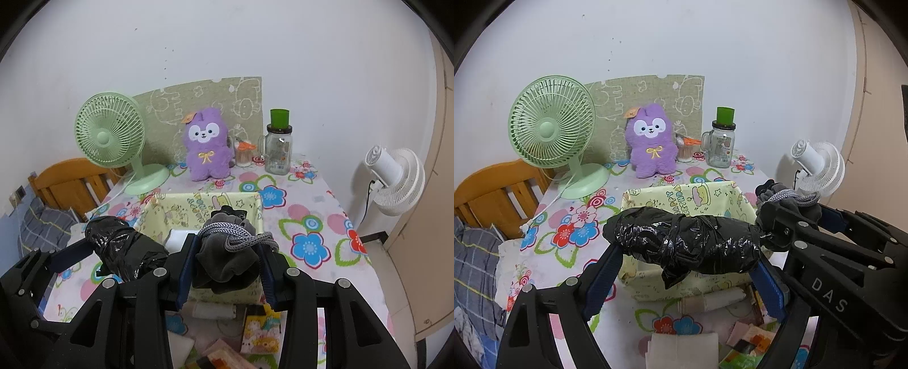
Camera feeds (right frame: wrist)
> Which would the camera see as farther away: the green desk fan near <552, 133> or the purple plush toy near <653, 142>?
the purple plush toy
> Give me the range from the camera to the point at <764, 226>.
0.123 m
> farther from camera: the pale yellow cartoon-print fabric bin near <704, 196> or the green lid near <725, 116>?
the green lid
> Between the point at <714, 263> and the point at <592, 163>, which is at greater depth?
the point at <592, 163>
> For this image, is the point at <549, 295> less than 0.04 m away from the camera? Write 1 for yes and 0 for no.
0
